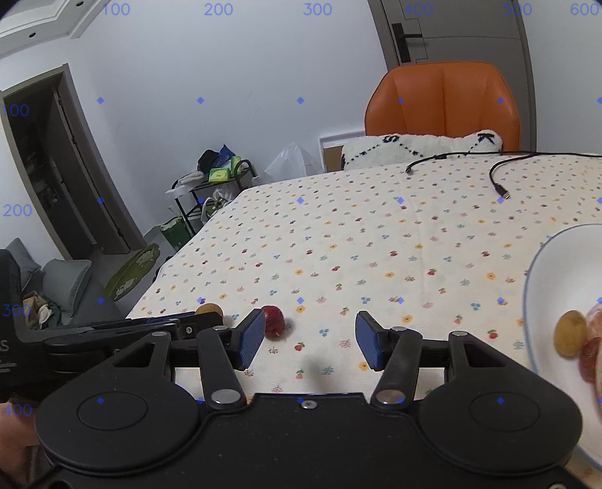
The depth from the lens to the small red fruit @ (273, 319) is 0.2 m.
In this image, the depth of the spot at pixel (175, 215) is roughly 2.1 m.
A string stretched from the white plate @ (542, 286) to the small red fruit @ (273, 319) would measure 0.2 m.
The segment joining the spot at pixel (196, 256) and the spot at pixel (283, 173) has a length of 1.3 m.
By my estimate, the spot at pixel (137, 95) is 1.7 m from the camera.
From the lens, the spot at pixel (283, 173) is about 1.6 m away.
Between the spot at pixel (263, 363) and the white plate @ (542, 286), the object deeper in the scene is the spot at pixel (263, 363).
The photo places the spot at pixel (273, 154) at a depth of 1.8 m.
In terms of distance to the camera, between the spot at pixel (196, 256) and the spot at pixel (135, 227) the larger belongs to the spot at pixel (135, 227).
